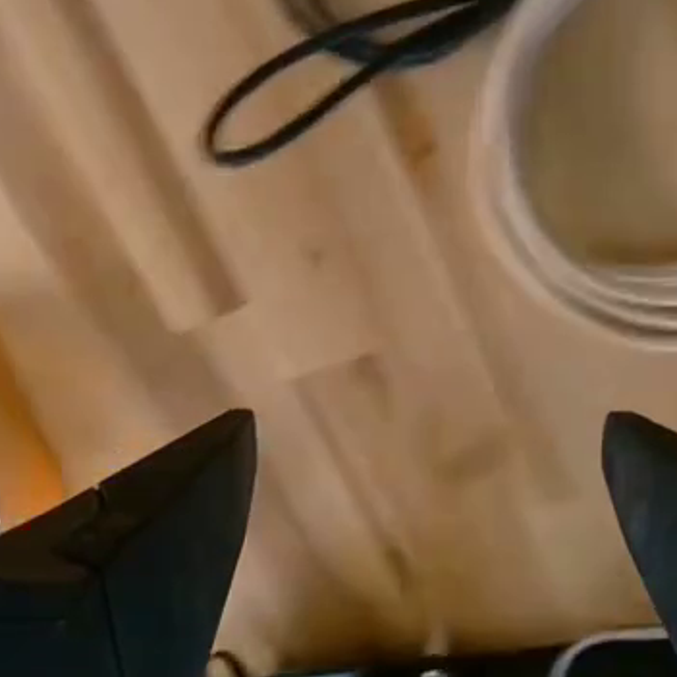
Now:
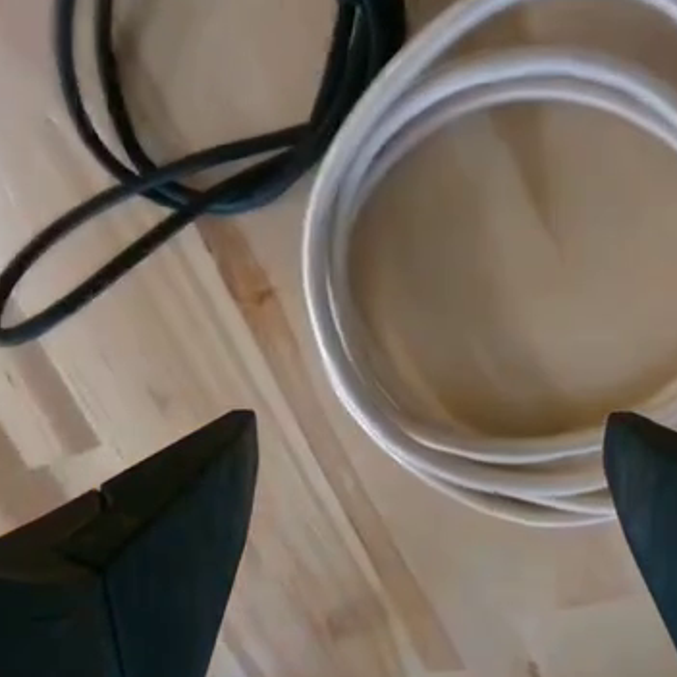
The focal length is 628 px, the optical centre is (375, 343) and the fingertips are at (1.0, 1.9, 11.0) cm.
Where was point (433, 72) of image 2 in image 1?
out of view
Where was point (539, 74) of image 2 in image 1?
out of view
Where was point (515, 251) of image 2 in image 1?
[663, 94]
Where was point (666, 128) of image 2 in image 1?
out of view
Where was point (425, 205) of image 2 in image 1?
[587, 57]
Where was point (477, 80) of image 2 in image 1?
out of view
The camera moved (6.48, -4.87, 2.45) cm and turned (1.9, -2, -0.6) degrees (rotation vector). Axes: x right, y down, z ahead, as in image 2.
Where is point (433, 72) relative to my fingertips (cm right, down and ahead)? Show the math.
Match in image 1: out of view, so can't triangulate
Estimated depth ≈ 15.6 cm
Right of the camera = (x - centre x) · depth / focal length = (433 - 375) · 15.6 / 628 = 1.4 cm
Down from the camera = (y - centre y) · depth / focal length = (72 - 343) · 15.6 / 628 = -6.7 cm
From the fingertips = (right, down, depth) - fingertips = (1.4, -6.7, 15.6) - (1.0, 1.9, 11.0) = (0.4, -8.6, 4.6) cm
If I closed now, would that point be between the fingertips? no
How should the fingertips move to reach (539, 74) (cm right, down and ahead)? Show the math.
Match in image 1: out of view, so can't triangulate
Estimated depth ≈ 15.6 cm
Right of the camera = (x - centre x) · depth / focal length = (539 - 375) · 15.6 / 628 = 4.1 cm
Down from the camera = (y - centre y) · depth / focal length = (74 - 343) · 15.6 / 628 = -6.7 cm
From the fingertips = (right, down, depth) - fingertips = (4.1, -6.7, 15.6) - (1.0, 1.9, 11.0) = (3.1, -8.6, 4.6) cm
If I closed now, would that point be between the fingertips? no
